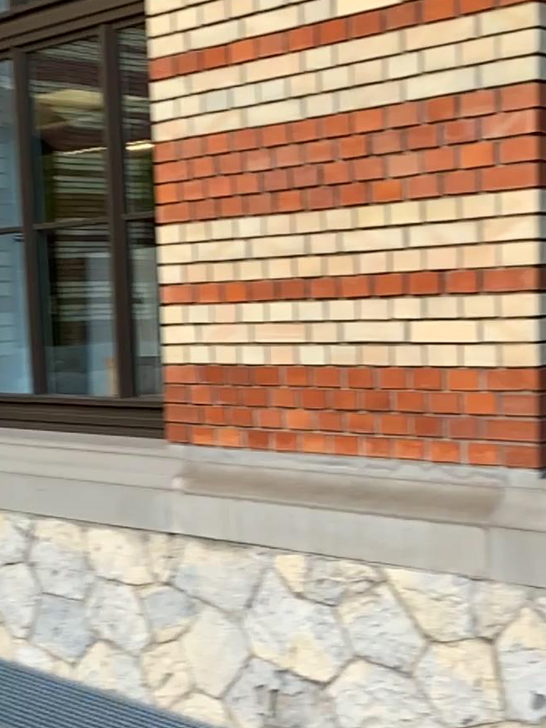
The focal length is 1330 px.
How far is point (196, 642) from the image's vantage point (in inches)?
180

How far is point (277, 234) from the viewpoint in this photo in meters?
4.34

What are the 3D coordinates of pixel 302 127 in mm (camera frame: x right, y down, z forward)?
(92, -743, 4236)

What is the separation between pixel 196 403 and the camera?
466 cm

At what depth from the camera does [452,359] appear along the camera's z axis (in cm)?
391

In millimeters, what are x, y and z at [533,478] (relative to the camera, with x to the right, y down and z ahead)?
(723, 318, 3662)

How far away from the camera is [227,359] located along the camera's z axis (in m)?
4.54

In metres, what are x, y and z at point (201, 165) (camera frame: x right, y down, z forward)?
(-0.24, -0.67, 4.56)

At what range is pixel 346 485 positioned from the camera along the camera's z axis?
414 cm

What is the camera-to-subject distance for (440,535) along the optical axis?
3858 mm

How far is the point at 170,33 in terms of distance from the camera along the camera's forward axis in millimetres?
4631

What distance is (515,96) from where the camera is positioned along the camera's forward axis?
371 centimetres
